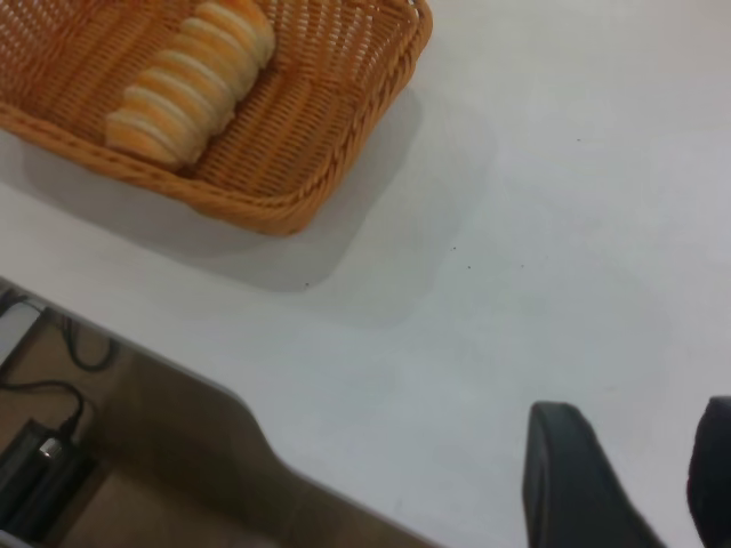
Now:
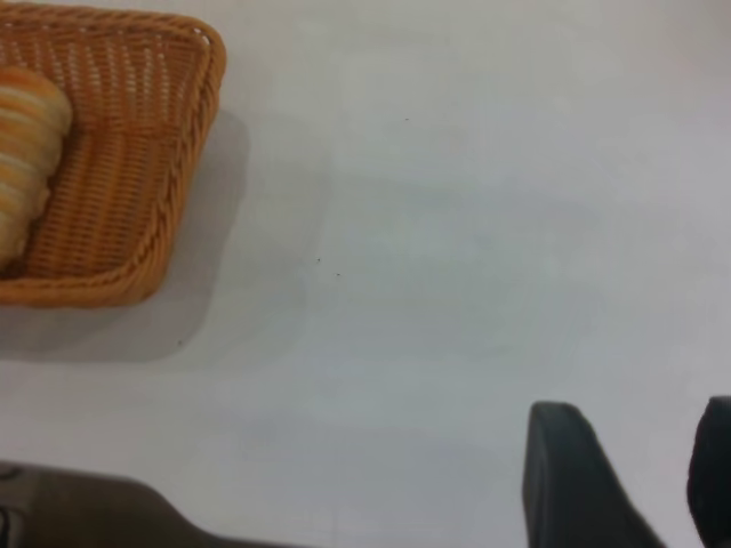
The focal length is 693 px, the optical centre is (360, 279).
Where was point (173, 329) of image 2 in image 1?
[304, 270]
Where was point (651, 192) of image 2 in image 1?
out of view
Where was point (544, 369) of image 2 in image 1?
[648, 420]
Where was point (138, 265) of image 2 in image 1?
[302, 199]
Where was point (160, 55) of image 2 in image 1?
[369, 17]
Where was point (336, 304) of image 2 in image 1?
[460, 294]
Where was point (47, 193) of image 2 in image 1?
[232, 115]
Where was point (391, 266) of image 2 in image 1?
[523, 275]
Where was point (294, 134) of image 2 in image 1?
[465, 124]
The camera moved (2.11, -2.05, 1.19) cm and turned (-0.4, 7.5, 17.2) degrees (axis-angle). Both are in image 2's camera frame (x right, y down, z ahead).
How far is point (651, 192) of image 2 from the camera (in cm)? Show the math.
In image 1: out of view, so can't triangulate
Depth by eye ≈ 49.3 cm
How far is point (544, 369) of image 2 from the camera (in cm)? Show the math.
In image 1: (648, 420)
Lens distortion: small
Without the rotation = (648, 420) rotated by (0.4, -7.5, -17.2) degrees = (574, 335)
Parallax in y = 335 - 369 = -34 px
Pixels from centre = 335 - 279 = 56 px
Depth = (focal length * move down - pixels from centre * move ahead) / parallax = (693 * (-2.05) - 56 * 1.19) / (-34) = (-1420.65 - 66.64) / (-34) = -1487.29 / (-34) = 43.7 cm
